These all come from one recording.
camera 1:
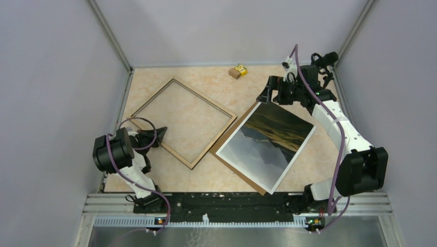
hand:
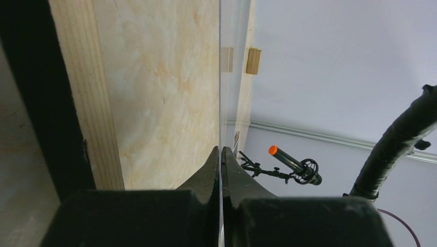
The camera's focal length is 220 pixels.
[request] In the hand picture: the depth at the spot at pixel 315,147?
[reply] around 108 cm
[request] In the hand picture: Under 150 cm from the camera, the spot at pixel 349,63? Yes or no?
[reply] yes
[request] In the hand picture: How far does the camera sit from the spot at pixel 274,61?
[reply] around 71 cm
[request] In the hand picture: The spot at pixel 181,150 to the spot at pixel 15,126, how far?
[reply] around 16 cm
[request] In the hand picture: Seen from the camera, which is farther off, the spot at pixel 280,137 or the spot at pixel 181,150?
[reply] the spot at pixel 280,137
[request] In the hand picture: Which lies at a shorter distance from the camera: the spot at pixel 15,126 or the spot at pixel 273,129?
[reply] the spot at pixel 15,126
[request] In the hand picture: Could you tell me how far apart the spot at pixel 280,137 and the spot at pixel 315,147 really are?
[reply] around 17 cm
